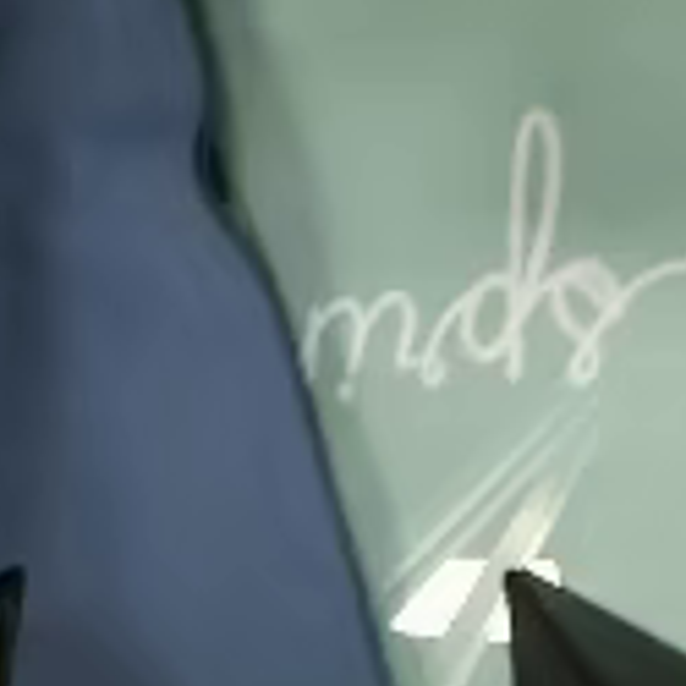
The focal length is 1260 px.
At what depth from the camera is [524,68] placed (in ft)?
0.665

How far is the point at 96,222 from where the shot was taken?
10.51 inches

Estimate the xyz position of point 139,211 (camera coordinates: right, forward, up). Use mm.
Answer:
(-42, 258, 27)

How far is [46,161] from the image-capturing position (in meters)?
0.267

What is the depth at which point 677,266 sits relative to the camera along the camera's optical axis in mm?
203

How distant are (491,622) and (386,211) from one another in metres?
0.088

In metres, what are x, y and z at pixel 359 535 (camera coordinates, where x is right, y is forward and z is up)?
(0.003, 0.266, -0.041)

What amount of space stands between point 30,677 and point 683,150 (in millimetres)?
233

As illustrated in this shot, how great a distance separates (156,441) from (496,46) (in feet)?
0.417

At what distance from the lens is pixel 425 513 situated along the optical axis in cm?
25.3

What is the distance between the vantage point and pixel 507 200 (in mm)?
214

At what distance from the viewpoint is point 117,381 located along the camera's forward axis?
0.284 meters

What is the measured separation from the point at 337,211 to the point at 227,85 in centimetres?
3.1

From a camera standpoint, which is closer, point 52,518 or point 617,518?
point 617,518

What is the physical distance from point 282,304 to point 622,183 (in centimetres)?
7.7

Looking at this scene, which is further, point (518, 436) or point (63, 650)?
point (63, 650)

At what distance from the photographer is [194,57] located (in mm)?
234

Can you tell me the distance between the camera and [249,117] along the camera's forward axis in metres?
0.236

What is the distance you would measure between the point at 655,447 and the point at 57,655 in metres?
0.186

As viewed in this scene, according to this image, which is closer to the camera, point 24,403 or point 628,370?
point 628,370

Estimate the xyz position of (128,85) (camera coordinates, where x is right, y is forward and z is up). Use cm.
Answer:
(-4.2, 24.6, 5.1)
